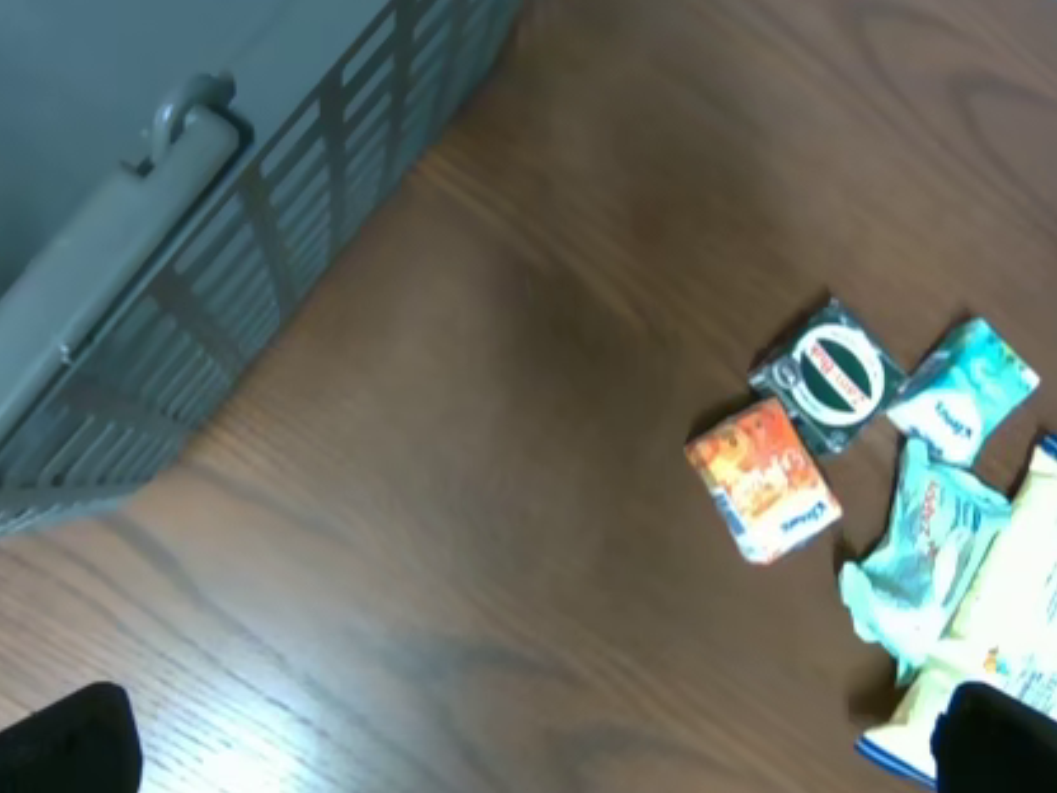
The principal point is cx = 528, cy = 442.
Q1. Compute the position of the small handle relative to the camera in inches. Axis convention: x right, y down, z forward.
A1. (-2.5, -2.7, 6.3)

Q2. Estimate the offset from the camera to the package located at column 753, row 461 in inches, expressed along x right, y down, z forward.
A2. (4.6, 0.4, 16.9)

